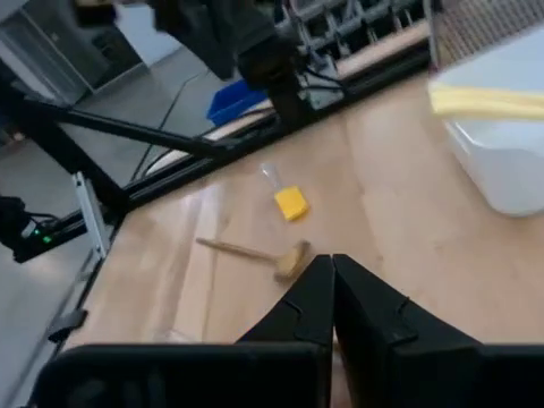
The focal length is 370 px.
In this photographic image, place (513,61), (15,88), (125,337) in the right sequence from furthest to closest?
(15,88) > (125,337) > (513,61)

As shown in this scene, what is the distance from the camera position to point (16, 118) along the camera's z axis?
22.86 inches

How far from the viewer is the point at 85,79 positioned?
512.1cm

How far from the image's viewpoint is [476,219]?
30.5 cm

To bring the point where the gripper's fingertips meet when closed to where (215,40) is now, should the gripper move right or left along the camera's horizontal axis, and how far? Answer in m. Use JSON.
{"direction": "left", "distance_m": 0.063}

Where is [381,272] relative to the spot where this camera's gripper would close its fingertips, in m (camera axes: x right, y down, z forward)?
(0.079, 0.041, 0.209)

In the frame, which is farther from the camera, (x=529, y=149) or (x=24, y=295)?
(x=24, y=295)

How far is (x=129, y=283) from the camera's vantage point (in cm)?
51.5

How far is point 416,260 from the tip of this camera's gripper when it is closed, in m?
0.23

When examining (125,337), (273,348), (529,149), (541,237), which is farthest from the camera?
(125,337)

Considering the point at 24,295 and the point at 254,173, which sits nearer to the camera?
the point at 254,173

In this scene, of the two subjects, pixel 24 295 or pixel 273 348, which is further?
pixel 24 295

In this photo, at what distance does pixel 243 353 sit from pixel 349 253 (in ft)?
1.08

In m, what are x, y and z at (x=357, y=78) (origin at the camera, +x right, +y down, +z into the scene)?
(0.135, -0.197, 0.572)

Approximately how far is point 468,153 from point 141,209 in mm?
560

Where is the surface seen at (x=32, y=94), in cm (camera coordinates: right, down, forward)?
(-35.9, -16.4, 57.0)

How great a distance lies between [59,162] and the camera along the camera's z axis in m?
0.63

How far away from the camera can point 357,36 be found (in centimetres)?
199.3

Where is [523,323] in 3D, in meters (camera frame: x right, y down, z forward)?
(0.166, 0.079, 0.231)

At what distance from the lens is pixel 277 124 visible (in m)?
0.59

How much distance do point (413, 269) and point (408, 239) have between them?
34mm

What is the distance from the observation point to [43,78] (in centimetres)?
491.9

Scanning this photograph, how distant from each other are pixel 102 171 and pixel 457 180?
0.57 metres

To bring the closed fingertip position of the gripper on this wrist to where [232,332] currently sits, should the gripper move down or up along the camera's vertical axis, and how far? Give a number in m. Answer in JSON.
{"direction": "down", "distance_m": 0.105}

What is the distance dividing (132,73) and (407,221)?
18.657ft

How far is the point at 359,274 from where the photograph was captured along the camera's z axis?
0.09 metres

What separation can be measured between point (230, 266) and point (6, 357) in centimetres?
253.8
